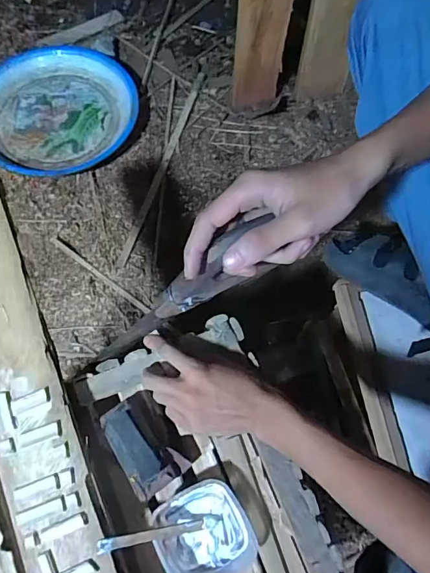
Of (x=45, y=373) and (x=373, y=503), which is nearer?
(x=373, y=503)

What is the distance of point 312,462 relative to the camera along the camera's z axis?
0.391 metres

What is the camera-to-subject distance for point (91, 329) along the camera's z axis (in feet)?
2.950

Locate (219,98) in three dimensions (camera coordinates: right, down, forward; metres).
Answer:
(0.012, -0.473, 1.102)

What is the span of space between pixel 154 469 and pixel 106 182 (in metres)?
0.730

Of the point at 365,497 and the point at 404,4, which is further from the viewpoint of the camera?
the point at 404,4

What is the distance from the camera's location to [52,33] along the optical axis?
1204mm

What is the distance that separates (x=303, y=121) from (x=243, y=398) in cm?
84.4

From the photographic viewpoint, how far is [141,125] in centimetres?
106.0

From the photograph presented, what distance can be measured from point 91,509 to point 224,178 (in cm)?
78.6

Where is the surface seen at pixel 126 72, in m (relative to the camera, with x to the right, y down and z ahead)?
(-0.228, -0.547, 1.117)

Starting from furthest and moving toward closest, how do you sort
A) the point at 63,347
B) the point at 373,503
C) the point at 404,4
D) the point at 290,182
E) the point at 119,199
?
1. the point at 119,199
2. the point at 63,347
3. the point at 404,4
4. the point at 373,503
5. the point at 290,182

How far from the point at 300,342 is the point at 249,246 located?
0.653 m

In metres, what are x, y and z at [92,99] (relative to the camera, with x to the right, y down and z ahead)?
(-0.307, -0.466, 1.087)

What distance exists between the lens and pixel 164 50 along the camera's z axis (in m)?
1.166

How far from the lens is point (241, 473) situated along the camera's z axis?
48.1 cm

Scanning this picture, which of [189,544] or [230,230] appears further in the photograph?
[189,544]

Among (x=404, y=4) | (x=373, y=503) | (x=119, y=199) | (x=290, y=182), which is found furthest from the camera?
(x=119, y=199)

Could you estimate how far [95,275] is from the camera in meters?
0.926

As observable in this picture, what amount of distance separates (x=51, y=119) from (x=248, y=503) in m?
0.975

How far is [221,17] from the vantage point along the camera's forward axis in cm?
123.7

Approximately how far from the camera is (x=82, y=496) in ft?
1.361

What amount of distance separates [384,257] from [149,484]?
477mm
